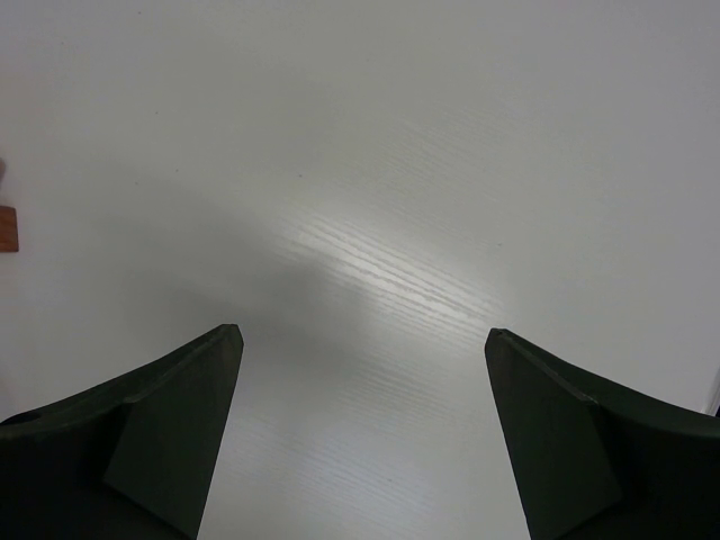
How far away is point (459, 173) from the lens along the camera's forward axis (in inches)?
12.74

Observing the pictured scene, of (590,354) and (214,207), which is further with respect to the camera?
(590,354)

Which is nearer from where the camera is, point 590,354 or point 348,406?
point 348,406

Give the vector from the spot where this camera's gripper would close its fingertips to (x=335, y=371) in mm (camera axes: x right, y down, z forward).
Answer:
(-20, 47, 167)

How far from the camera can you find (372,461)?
1.049 ft

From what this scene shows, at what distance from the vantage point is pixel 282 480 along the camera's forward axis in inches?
12.30

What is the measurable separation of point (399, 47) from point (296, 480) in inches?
12.55

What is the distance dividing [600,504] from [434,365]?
0.25 metres

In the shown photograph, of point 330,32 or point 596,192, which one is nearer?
point 330,32

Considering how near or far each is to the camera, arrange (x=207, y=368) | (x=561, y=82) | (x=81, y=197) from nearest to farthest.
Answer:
1. (x=207, y=368)
2. (x=81, y=197)
3. (x=561, y=82)

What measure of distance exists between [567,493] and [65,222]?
0.33 metres

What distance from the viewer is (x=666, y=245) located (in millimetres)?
344

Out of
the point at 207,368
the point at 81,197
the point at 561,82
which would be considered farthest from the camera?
the point at 561,82

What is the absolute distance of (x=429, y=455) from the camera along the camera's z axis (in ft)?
1.06

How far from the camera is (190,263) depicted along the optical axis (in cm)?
30.2

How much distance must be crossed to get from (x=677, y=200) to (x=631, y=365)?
0.441ft

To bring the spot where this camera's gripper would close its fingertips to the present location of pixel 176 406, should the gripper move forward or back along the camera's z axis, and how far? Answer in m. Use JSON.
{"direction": "back", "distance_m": 0.049}

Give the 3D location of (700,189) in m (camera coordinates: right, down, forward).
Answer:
(0.263, -0.068, 0.347)

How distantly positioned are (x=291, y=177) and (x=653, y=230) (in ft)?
0.92

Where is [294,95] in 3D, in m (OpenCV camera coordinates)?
(-0.052, -0.126, 0.308)

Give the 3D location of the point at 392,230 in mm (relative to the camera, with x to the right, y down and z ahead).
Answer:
(17, -33, 318)

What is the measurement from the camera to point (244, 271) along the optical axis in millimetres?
307

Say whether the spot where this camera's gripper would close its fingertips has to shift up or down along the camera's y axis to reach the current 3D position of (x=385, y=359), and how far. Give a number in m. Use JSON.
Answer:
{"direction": "down", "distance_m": 0.039}

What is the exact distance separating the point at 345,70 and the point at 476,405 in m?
0.26

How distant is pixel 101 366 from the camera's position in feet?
0.97

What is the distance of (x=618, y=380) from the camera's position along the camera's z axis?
34.1 centimetres

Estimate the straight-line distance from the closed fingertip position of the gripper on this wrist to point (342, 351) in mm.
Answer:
171
